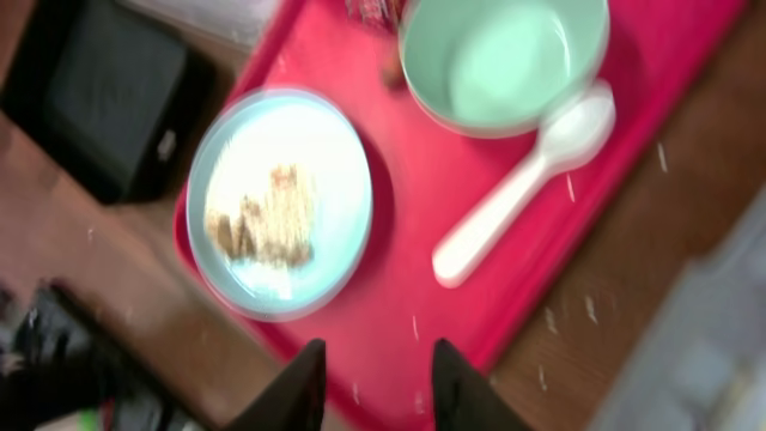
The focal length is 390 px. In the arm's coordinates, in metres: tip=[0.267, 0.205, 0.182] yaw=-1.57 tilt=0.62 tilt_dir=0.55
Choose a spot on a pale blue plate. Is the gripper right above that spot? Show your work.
Pale blue plate: pixel (293, 127)
Spot straight below the gripper: (475, 288)
Gap right in the image ≈ -0.147 m
Gap up in the image ≈ 0.129 m
Image right, in the arm's axes = (cos(yaw), sin(yaw)) = (cos(-1.57), sin(-1.57)) = (0.001, -1.000)
Image up, in the arm's axes = (-sin(yaw), cos(yaw)) = (1.000, 0.001)
Move = gap right × image right + gap up × image up = -0.147 × (0.001, -1.000) + 0.129 × (1.000, 0.001) = (0.129, 0.147) m
Goal = tip + move = (0.267, 0.205) + (0.129, 0.147) = (0.396, 0.352) m
Length of the move = √(0.129² + 0.147²) = 0.196 m
Lined up (within 0.02 m)? 0.196 ≥ 0.02, so no
